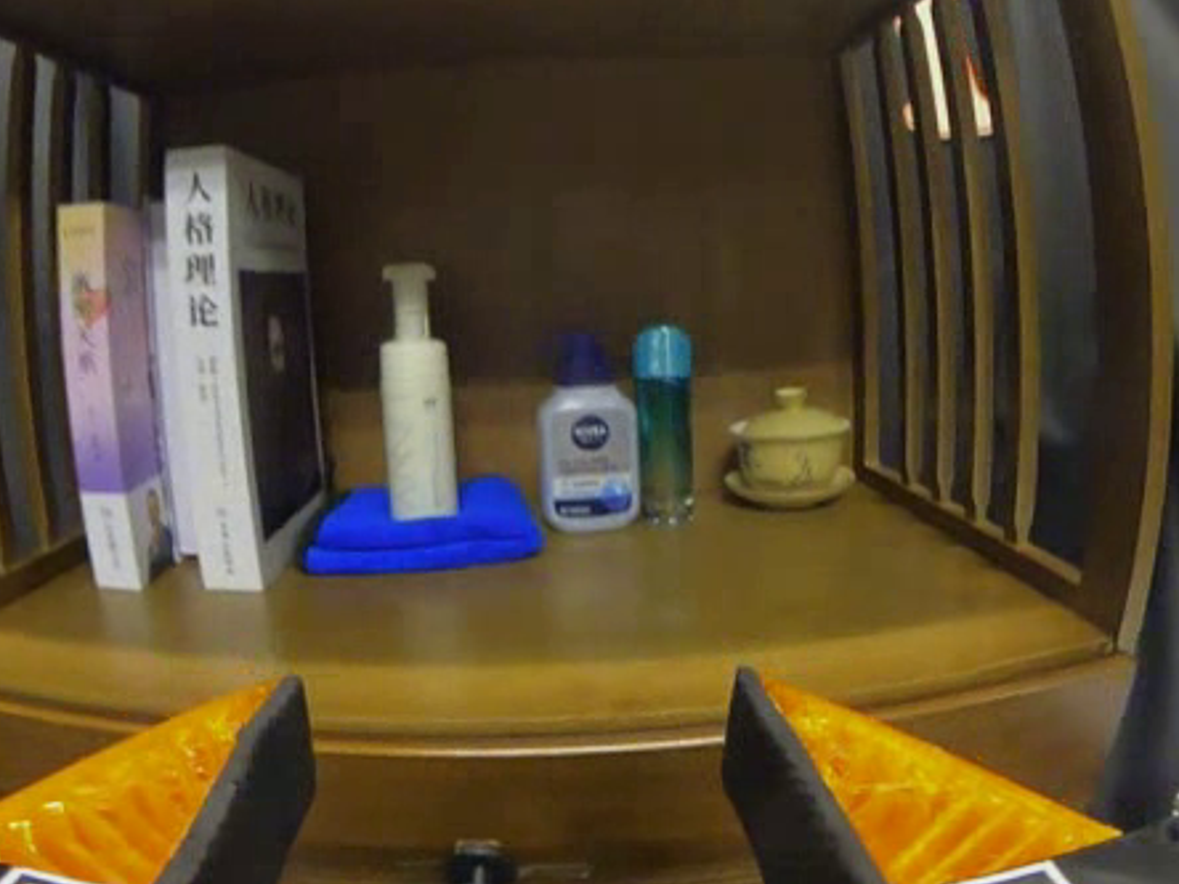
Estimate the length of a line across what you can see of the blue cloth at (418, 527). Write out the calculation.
Actual size ≈ 13.0 cm
Endpoints: (309, 539), (533, 515)
Size in pixels = sqrt((533 - 309)^2 + (539 - 515)^2) = 225 px
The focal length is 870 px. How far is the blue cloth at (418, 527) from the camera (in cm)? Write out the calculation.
Depth = focal length * actual size / size in pixels = 870 * 13.0 / 225 = 50.3 cm
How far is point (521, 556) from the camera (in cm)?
48.1
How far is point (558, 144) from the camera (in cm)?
62.5
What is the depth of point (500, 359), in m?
0.634
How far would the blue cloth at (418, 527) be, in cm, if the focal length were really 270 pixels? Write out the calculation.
Depth = focal length * actual size / size in pixels = 270 * 13.0 / 225 = 15.6 cm
